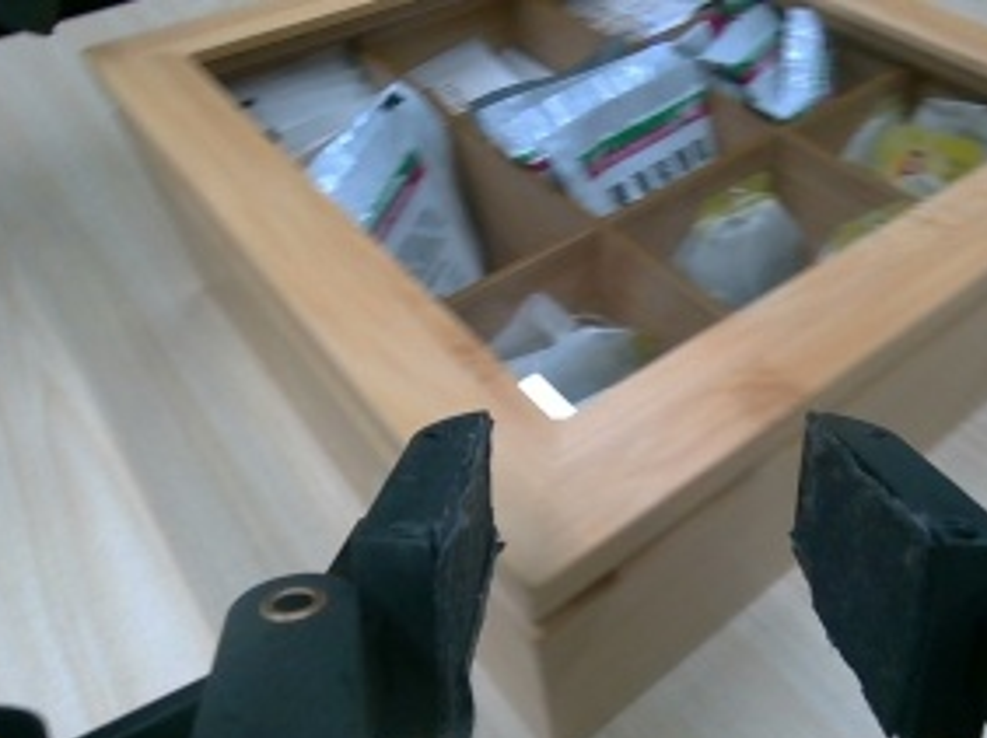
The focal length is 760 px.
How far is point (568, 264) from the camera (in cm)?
19.4
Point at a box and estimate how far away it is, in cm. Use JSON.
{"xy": [645, 487], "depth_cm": 12.4}
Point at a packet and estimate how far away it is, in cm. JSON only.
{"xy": [383, 169], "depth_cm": 20.2}
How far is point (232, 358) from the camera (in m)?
0.273
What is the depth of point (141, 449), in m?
0.249
